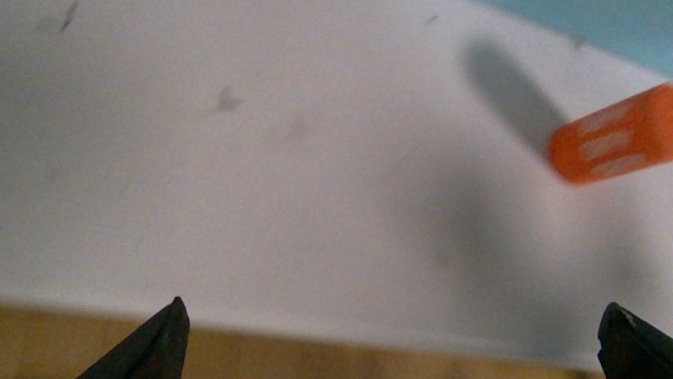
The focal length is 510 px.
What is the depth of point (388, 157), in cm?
31.7
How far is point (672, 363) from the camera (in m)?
0.080
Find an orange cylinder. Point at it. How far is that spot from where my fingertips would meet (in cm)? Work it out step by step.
Where the fingertips would meet: at (382, 308), depth ≈ 10.2 cm
Orange cylinder: at (654, 128), depth ≈ 28.7 cm
Forward = object depth − fingertip depth = 28.7 − 10.2 = 18.5 cm
Right of the fingertips ≈ 17.3 cm
Down from the fingertips ≈ -6.4 cm
Straight-line distance = √(forward² + right² + down²) = √(18.5² + 17.3² + (-6.4)²) = 26.1 cm
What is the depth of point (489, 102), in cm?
35.7
